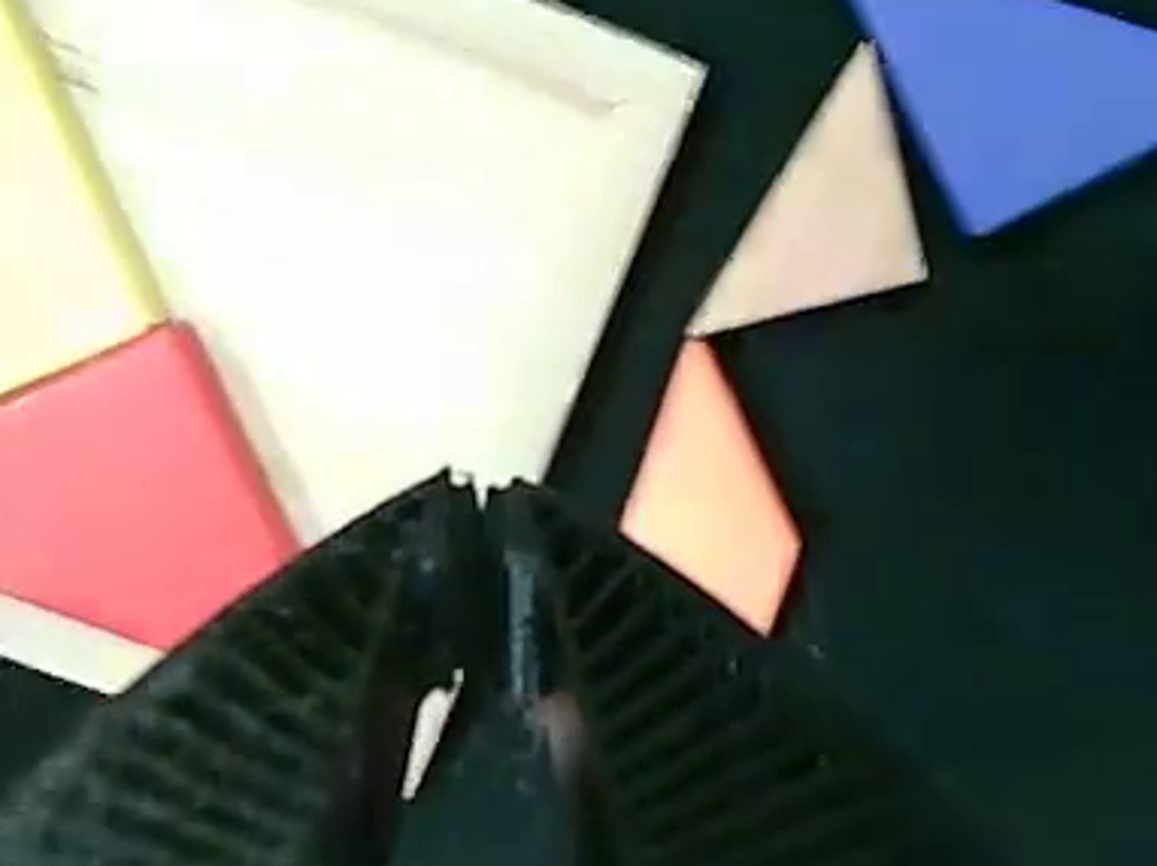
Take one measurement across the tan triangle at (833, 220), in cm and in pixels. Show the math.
Real size ~ 2.7 cm
Edge pixels: (772, 183), (925, 275)
Size in pixels = sqrt((925 - 772)**2 + (275 - 183)**2) = 179 px
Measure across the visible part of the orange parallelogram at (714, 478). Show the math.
Real size ~ 2.4 cm
Edge pixels: (645, 454), (790, 506)
Size in pixels = sqrt((790 - 645)**2 + (506 - 454)**2) = 154 px
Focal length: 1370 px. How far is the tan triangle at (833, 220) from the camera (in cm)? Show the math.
Distance from the camera = focal length * real size / size in pixels = 1370 * 2.7 / 179 = 20.7 cm
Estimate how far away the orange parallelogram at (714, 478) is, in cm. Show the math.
Distance from the camera = focal length * real size / size in pixels = 1370 * 2.4 / 154 = 21.4 cm
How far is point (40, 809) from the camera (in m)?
0.09
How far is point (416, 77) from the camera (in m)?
0.20
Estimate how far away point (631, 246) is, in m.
0.20
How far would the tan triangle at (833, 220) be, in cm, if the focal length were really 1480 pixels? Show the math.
Distance from the camera = focal length * real size / size in pixels = 1480 * 2.7 / 179 = 22.3 cm
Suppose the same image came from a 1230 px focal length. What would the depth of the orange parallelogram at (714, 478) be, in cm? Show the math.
Distance from the camera = focal length * real size / size in pixels = 1230 * 2.4 / 154 = 19.2 cm
